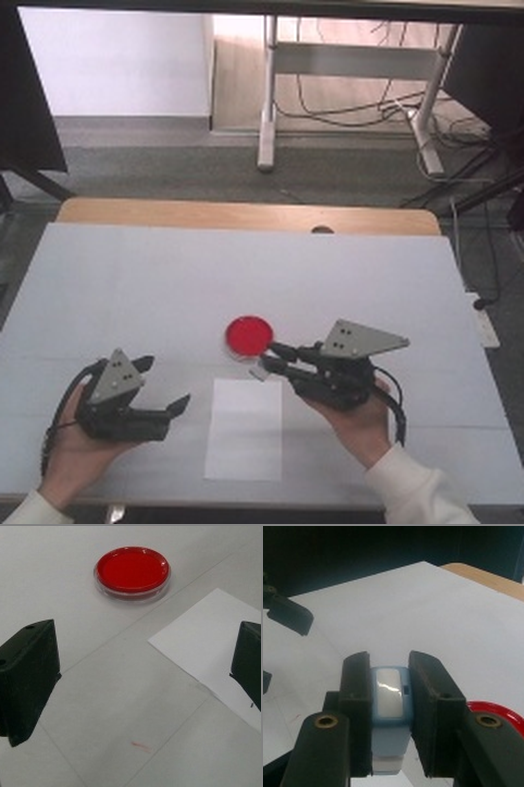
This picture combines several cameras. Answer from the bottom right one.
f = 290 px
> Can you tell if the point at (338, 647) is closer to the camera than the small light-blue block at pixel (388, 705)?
no
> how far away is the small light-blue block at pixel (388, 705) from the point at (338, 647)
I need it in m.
0.298 metres
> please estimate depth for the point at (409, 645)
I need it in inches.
14.8 inches
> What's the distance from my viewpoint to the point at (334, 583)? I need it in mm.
1316 millimetres
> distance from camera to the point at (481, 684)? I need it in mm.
313 millimetres
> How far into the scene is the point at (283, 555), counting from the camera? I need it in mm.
1132 millimetres
